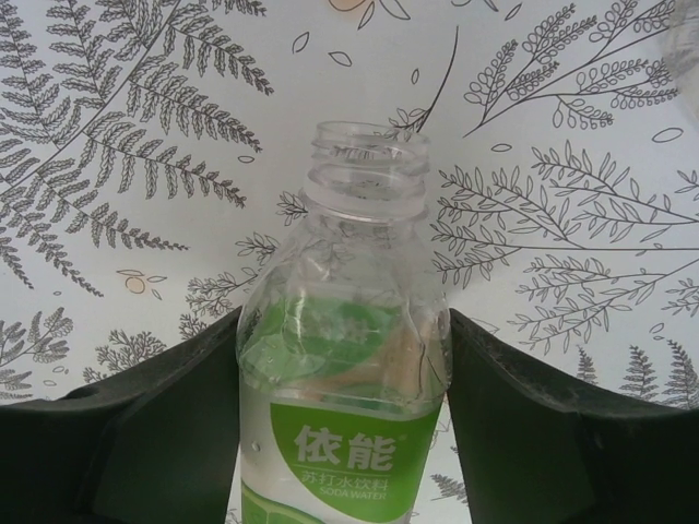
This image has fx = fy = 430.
the green label at (360, 463) offset from gripper (L/R):
4mm to the right
viewer distance to the green label at (360, 463):
112mm
